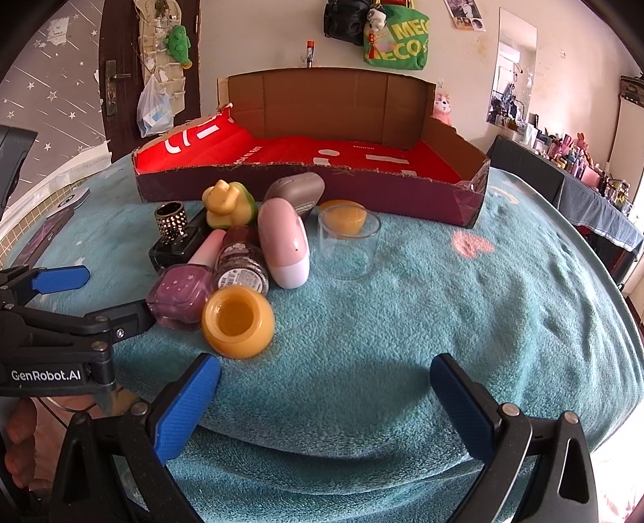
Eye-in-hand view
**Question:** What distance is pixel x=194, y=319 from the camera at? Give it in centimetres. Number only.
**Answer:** 11.7

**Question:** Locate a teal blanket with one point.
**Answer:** x=468, y=318

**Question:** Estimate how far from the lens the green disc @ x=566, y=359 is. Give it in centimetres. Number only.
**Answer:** No green disc visible

